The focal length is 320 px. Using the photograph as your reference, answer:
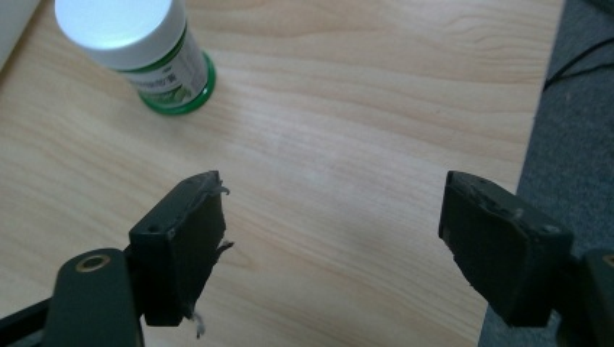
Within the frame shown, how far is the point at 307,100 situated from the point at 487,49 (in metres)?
0.096

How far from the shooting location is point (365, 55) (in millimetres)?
160

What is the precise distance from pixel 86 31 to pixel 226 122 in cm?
6.4

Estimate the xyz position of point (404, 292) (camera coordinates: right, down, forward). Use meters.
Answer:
(0.042, 0.051, 0.134)

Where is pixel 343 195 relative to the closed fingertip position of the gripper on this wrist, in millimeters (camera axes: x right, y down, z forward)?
(8, 4, 32)

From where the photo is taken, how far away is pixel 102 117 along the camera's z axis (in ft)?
0.502

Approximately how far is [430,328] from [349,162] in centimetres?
7.9

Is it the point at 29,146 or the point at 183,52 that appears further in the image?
the point at 29,146

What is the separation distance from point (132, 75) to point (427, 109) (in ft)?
0.425

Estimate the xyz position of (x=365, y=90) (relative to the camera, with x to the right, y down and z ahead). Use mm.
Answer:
(29, -41, 155)

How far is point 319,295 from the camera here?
0.441ft

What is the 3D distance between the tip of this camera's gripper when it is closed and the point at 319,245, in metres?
0.037

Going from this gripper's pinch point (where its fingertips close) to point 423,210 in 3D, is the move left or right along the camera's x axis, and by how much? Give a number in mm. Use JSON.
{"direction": "right", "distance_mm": 44}

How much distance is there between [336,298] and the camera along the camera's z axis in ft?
0.440

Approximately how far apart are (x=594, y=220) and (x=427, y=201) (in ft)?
2.423

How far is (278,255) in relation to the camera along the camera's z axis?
5.45 inches

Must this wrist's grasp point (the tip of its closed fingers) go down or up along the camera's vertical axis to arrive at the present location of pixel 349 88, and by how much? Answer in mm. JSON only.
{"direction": "up", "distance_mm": 48}

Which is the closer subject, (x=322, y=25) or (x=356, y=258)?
(x=356, y=258)

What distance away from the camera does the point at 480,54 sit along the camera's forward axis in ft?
0.523

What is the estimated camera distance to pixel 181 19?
112 mm

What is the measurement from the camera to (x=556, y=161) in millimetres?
670

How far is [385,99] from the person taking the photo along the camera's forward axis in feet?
0.506

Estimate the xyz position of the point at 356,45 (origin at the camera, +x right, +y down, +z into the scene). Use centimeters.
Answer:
(2.6, -6.5, 16.1)

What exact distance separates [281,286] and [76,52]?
0.157 m

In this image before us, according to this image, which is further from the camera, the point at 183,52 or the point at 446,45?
the point at 446,45
